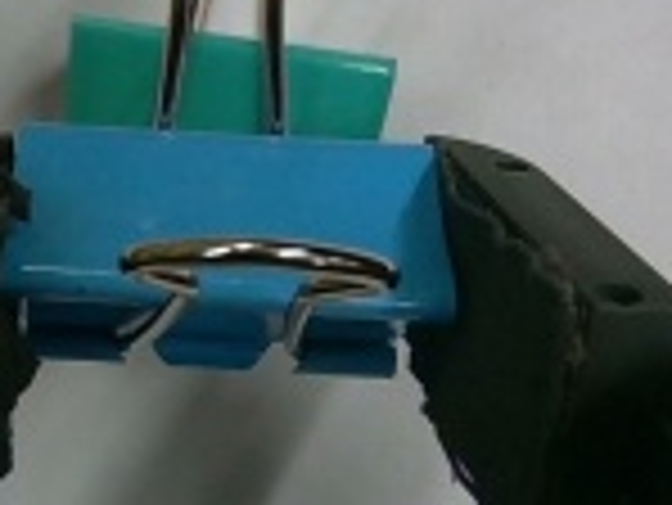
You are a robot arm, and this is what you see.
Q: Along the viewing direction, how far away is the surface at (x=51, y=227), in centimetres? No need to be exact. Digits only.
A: 8
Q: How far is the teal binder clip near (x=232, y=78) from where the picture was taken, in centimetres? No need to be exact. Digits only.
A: 11
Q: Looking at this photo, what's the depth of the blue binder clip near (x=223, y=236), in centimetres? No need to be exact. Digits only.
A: 8
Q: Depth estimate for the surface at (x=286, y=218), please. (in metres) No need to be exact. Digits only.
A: 0.08
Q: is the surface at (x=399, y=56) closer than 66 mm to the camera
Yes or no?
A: no
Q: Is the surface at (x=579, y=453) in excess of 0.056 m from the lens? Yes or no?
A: yes
